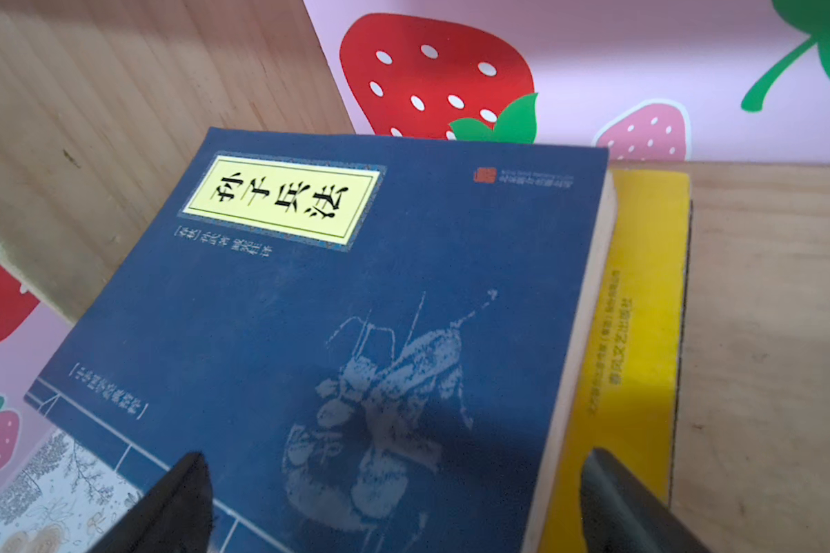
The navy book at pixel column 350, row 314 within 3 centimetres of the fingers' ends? Nope
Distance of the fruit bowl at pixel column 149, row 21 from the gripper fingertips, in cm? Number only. Can't see any fruit bowl
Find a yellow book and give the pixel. column 643, row 278
